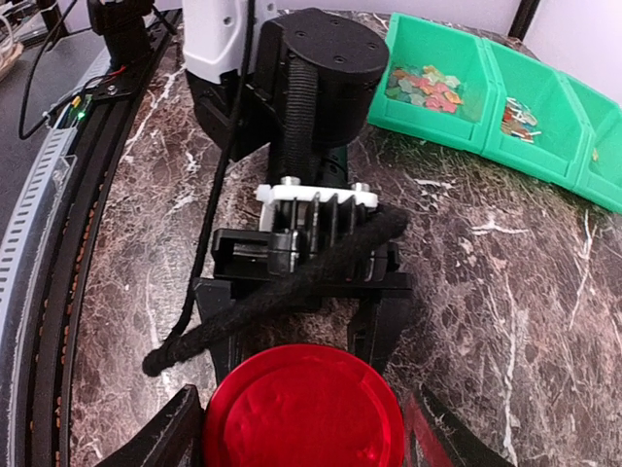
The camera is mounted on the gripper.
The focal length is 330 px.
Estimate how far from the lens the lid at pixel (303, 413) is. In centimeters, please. 9.1 cm
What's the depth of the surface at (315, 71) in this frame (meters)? 0.141 m
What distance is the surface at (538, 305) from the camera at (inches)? 9.5 in
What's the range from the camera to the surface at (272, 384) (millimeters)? 94 mm
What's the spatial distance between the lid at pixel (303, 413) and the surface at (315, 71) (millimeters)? 138 mm
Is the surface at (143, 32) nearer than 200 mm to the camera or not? no
